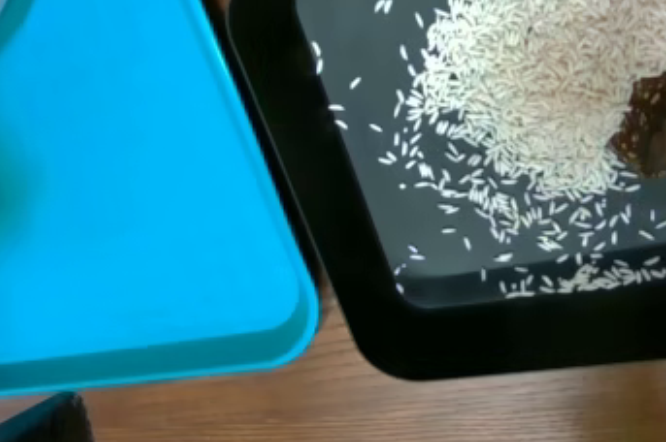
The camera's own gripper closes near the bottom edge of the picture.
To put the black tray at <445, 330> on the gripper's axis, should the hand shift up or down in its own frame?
Down.
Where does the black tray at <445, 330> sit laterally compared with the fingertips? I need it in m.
Right: 0.025m.
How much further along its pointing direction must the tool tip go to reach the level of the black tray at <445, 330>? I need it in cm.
About 17.6cm.
